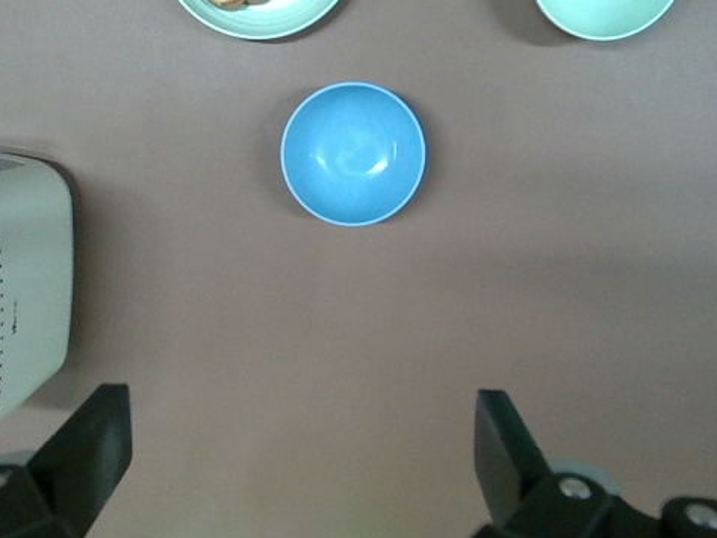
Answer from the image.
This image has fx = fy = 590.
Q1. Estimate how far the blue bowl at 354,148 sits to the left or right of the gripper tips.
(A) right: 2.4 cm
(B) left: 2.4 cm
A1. A

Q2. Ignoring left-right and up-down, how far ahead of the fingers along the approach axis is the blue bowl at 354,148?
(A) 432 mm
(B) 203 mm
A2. A

